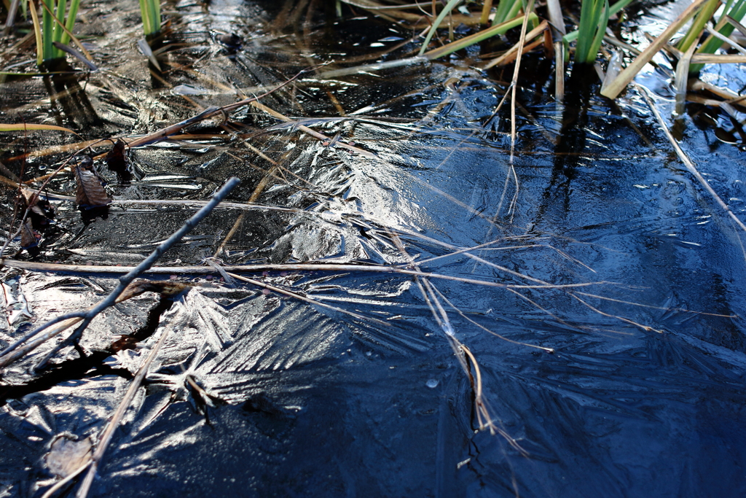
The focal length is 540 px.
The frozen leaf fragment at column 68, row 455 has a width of 1.5 in.
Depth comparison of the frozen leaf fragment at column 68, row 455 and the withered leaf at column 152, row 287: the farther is the withered leaf.
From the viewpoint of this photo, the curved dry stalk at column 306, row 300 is 20.8 in away.
